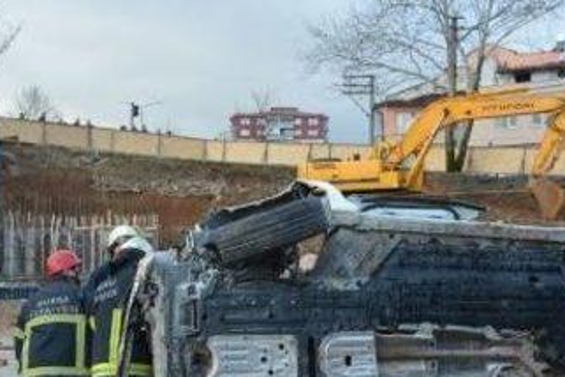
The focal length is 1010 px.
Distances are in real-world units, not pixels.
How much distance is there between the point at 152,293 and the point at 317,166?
14.1 meters

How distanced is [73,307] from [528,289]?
2.63 m

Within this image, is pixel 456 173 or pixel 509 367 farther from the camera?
pixel 456 173

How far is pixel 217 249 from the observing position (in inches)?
195

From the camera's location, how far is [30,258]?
25828 millimetres

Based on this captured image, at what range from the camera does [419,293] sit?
5216 millimetres

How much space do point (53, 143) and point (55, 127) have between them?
1.11m

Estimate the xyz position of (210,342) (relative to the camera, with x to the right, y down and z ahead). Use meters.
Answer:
(-0.35, 0.75, 4.88)

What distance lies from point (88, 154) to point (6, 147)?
154 inches

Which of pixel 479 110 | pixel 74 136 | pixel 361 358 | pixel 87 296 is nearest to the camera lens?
pixel 361 358

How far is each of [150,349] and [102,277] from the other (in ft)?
2.46

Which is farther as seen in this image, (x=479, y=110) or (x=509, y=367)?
(x=479, y=110)

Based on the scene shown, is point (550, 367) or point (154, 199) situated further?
point (154, 199)

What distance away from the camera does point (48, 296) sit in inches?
236

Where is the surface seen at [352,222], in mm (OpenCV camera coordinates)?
(357, 175, 5165)

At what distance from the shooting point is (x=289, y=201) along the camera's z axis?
5.33m

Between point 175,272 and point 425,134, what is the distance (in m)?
14.1

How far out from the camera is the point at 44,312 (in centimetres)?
597

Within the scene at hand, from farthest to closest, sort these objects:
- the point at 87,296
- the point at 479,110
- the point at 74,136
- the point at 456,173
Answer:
the point at 74,136
the point at 456,173
the point at 479,110
the point at 87,296

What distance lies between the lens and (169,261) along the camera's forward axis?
515 centimetres

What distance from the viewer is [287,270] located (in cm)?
512

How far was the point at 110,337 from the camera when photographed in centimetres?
577

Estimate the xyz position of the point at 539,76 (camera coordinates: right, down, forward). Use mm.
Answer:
(16402, -7092, 66110)
